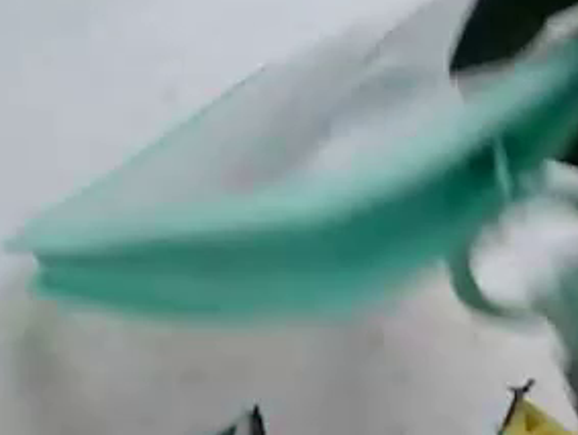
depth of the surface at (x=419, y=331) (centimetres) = 28.6
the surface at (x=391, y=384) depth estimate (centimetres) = 27.3
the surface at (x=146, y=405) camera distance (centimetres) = 28.3
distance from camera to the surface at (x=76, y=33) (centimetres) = 43.5
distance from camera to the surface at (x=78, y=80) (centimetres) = 40.8
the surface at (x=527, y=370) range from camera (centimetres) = 27.0
